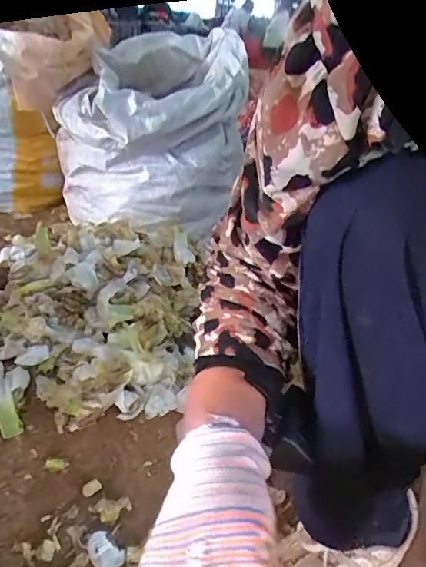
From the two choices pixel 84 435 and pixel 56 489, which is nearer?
pixel 56 489

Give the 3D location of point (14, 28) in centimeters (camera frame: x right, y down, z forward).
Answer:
(-42.3, -54.4, 94.6)

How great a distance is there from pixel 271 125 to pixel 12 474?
1.756ft

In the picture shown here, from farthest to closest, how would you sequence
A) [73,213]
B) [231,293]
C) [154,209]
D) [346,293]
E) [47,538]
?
[73,213]
[154,209]
[47,538]
[231,293]
[346,293]

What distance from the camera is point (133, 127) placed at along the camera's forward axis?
0.837 m

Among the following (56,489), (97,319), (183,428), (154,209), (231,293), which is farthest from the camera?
(154,209)

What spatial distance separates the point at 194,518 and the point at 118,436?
416mm

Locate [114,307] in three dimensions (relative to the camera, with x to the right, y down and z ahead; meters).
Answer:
(-0.163, 0.040, 0.736)

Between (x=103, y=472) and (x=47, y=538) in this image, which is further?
(x=103, y=472)

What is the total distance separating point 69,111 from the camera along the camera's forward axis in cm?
91.4

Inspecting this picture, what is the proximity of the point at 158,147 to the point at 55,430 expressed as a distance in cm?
55.3

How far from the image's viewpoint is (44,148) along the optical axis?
1106mm

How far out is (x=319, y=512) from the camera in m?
0.332

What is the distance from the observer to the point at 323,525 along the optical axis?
33.6 cm

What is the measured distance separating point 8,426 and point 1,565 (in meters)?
0.187

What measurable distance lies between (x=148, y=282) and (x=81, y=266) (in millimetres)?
123

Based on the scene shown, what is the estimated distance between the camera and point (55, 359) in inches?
28.81

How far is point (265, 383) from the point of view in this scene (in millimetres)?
335

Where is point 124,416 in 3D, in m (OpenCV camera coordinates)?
(-0.129, 0.193, 0.646)

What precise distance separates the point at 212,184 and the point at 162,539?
804 millimetres

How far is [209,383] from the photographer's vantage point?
32.0cm

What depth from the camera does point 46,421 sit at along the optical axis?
2.089 ft
